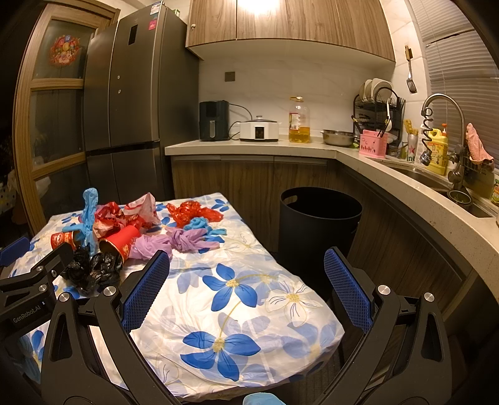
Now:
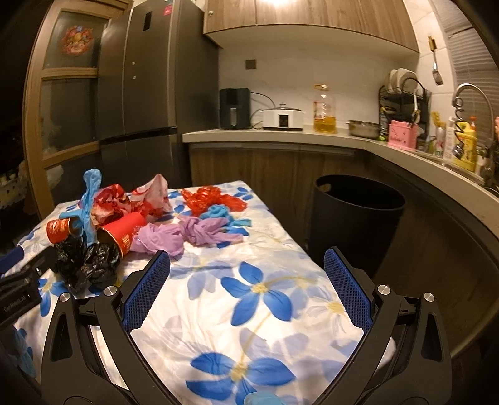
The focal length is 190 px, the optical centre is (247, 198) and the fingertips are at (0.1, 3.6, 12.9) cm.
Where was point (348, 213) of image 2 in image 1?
[308, 223]
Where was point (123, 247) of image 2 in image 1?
[124, 255]
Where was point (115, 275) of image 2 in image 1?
[119, 278]
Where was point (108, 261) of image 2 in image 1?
[114, 267]
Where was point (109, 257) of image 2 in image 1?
[115, 263]
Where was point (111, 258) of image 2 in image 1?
[116, 264]
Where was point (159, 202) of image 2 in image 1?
[150, 216]
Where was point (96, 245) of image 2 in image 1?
[101, 254]
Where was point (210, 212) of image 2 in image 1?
[192, 224]
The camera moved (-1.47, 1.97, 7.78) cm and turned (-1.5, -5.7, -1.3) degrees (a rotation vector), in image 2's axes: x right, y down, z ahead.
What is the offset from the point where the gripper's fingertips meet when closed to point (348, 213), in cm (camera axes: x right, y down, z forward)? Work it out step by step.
In image 1: (308, 223)
Lens distortion: too large to triangulate
Depth by eye ≈ 30.0 cm
Right of the camera ≈ 17.7 cm
Down from the camera ≈ 2.8 cm
From the fingertips = (right, down, depth) - fingertips = (17.7, 2.8, 30.0) - (0.1, 3.6, 12.9) = (17.6, -0.8, 17.1) cm
Would the fingertips close on that exact spot? no
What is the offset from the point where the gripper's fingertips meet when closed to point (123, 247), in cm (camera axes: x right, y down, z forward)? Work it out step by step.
In image 1: (124, 255)
Lens distortion: too large to triangulate
Depth by eye ≈ 24.0 cm
Right of the camera ≈ -19.0 cm
Down from the camera ≈ 7.6 cm
From the fingertips = (right, down, depth) - fingertips = (-19.0, 7.6, 24.0) - (0.1, 3.6, 12.9) = (-19.1, 4.0, 11.1) cm
Would the fingertips close on that exact spot? no
